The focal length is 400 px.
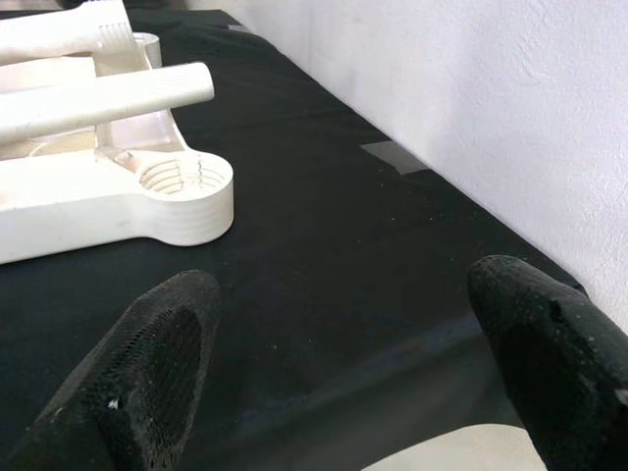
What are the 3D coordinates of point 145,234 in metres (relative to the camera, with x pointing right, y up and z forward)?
(-0.105, -0.002, 0.240)

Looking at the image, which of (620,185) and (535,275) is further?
(620,185)

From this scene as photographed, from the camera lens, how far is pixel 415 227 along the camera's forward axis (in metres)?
0.304

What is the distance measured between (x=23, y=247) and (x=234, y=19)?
79.1cm

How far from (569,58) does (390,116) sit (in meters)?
0.213

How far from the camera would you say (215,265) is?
243 mm

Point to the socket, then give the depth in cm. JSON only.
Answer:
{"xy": [185, 186], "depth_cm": 24.9}

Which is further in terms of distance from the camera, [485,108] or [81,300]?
[485,108]

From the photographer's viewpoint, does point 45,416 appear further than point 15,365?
No

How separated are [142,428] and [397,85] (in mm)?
441

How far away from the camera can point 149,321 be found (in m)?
0.070

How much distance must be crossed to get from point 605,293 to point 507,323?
271 millimetres

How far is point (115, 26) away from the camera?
0.365 metres

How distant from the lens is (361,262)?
263 millimetres

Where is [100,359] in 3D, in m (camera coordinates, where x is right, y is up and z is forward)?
(-0.035, -0.021, 0.063)

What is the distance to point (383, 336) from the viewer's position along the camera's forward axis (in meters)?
0.218

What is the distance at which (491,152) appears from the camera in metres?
0.345

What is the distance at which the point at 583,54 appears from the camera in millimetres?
260
